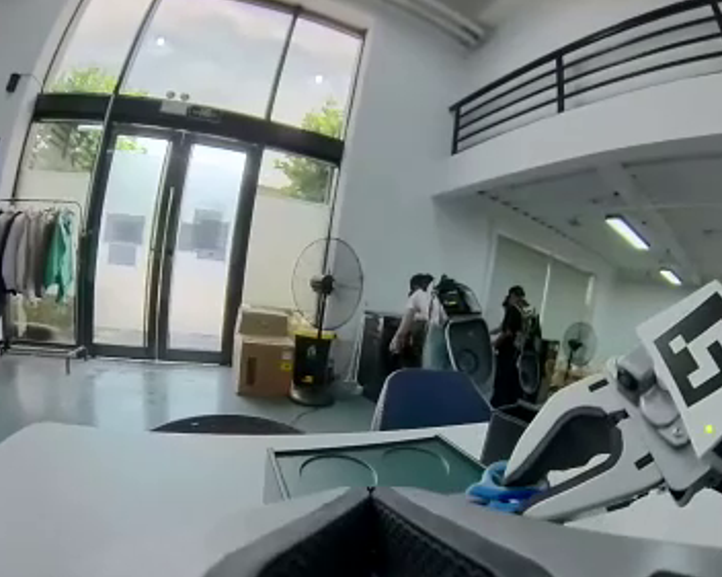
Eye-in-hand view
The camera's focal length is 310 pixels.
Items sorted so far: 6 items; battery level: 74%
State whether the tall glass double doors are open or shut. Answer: The glass double doors are shut.
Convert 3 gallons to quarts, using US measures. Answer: Three US gallons is 12 quarts.
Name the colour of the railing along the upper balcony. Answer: The balcony railing is black.
Measured from the camera, is the surface at [640, 471] farther than the surface at [97, 323]? Return a boolean. Answer: False
How far away from the viewer does the surface at [134, 208] sit (metres)? Answer: Approx. 2.92 metres
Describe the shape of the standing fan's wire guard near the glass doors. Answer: The fan's wire guard is round.
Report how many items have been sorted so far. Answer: So far, 6 items have been sorted.
the depth at the box at [362, 469] (metres)? Answer: Approx. 0.32 metres
